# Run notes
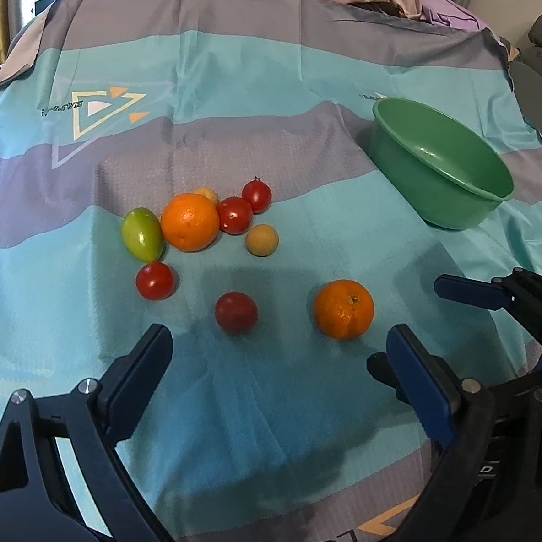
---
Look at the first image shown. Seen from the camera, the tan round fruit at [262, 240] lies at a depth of 0.215 meters.
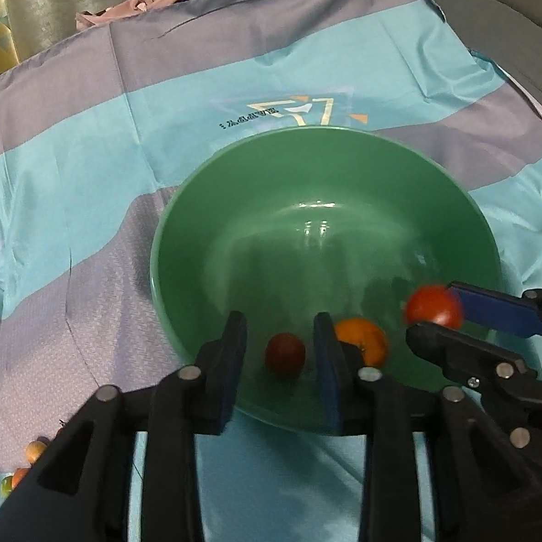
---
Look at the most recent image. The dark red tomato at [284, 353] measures 0.025 meters across.
